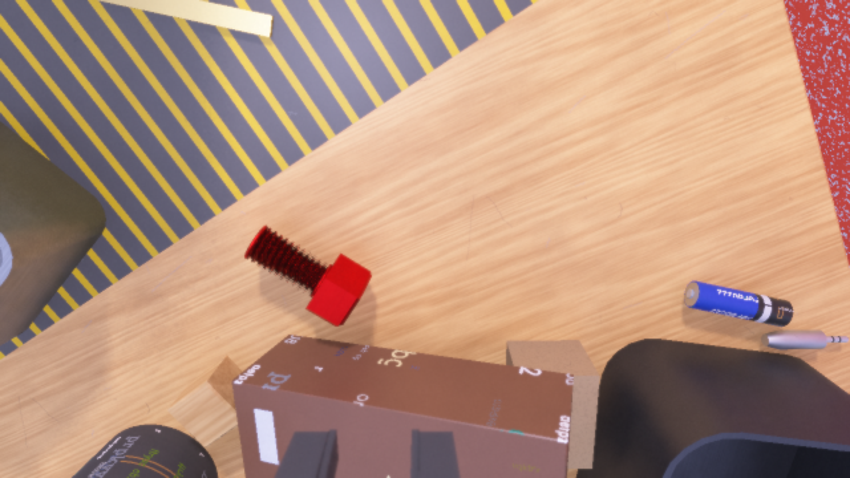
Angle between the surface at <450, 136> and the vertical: 90 degrees
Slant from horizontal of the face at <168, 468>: 87 degrees
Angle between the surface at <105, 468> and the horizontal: 87 degrees
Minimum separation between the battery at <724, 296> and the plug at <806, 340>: 0.2 inches
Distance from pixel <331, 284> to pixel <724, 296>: 7.7 inches
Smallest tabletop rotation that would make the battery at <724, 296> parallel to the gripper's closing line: 12 degrees
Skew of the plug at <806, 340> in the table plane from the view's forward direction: 85 degrees
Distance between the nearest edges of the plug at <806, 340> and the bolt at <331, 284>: 8.3 inches
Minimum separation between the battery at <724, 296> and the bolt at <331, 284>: 6.4 inches
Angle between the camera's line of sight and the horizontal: 74 degrees
